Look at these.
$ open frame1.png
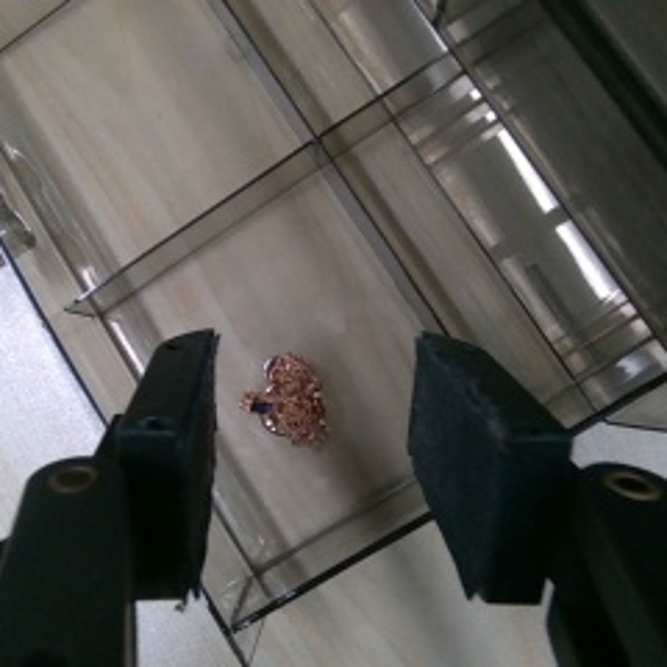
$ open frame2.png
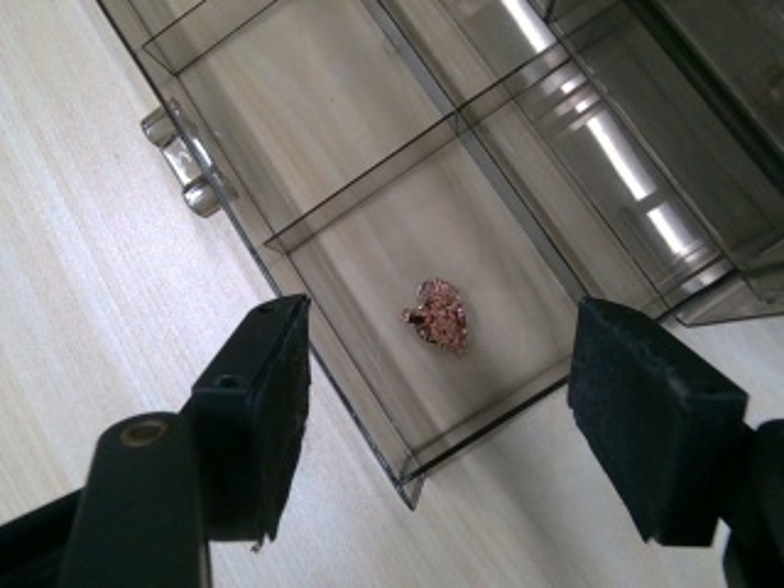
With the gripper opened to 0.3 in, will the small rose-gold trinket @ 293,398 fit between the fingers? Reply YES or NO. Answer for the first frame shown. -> NO.
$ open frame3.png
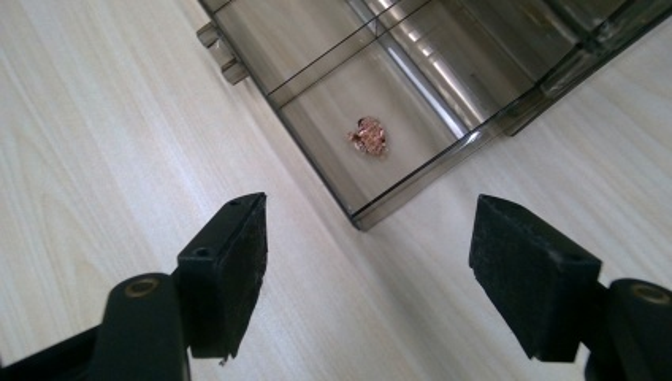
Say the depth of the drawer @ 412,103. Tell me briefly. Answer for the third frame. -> About 7.0 in from the camera.
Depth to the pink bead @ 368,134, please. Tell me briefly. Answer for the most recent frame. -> I'd estimate 6.9 in.
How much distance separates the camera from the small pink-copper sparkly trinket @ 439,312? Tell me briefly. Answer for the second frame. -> 6.2 in or so.
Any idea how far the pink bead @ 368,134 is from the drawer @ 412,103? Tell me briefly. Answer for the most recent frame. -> About 1.1 in apart.
